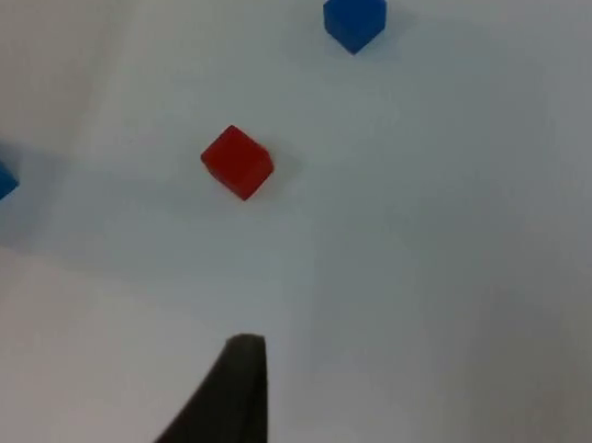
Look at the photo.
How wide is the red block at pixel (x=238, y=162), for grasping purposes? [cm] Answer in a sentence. A grasp on the red block at pixel (x=238, y=162) requires a jaw opening of about 3.7 cm.
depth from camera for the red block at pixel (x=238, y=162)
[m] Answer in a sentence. Looking through the camera, the red block at pixel (x=238, y=162) is about 0.388 m away.
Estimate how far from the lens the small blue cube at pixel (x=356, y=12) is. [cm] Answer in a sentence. The small blue cube at pixel (x=356, y=12) is at a depth of 42.0 cm.
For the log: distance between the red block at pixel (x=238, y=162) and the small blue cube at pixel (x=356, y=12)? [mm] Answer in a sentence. The distance of the red block at pixel (x=238, y=162) from the small blue cube at pixel (x=356, y=12) is about 124 mm.
